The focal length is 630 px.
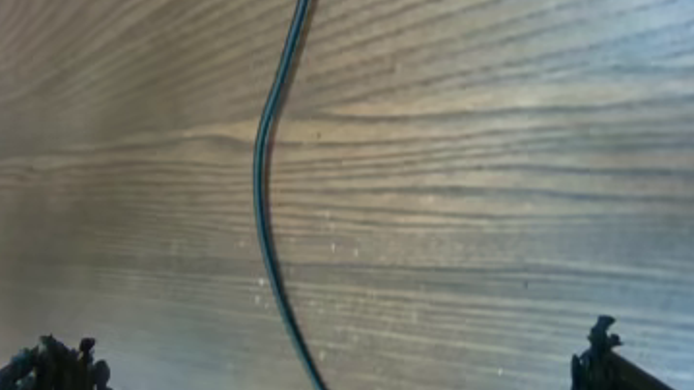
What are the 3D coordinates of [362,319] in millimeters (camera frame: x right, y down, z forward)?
(7, 58, 300)

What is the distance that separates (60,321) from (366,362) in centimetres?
26.4

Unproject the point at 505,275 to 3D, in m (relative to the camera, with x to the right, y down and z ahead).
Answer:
(0.063, 0.032, 0.254)

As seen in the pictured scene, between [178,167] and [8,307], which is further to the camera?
[8,307]

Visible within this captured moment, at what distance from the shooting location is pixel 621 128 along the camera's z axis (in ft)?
0.715

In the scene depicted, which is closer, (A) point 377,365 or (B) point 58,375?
(B) point 58,375

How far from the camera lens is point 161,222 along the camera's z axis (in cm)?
36.9

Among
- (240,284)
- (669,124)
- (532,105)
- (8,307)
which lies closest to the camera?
(669,124)

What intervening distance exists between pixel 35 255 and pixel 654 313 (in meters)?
0.408

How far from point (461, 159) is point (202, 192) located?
6.08 inches

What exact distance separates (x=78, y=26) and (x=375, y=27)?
214 millimetres

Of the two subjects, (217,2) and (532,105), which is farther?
(217,2)

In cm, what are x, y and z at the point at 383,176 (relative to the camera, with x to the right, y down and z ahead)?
(1.6, -0.8, 27.7)

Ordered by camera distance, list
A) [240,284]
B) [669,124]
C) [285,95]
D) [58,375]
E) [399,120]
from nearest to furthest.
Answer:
[58,375] < [669,124] < [399,120] < [285,95] < [240,284]

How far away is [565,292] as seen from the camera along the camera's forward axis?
0.242 metres

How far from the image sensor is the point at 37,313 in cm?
47.1

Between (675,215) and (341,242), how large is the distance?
141 millimetres

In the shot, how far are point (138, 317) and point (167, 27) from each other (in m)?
0.184

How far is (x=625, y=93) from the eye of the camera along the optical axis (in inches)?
8.44

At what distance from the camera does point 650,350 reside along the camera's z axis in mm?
230

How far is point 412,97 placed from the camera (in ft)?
0.853

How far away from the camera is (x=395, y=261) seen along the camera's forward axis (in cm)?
28.2

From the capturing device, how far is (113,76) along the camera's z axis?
1.202ft
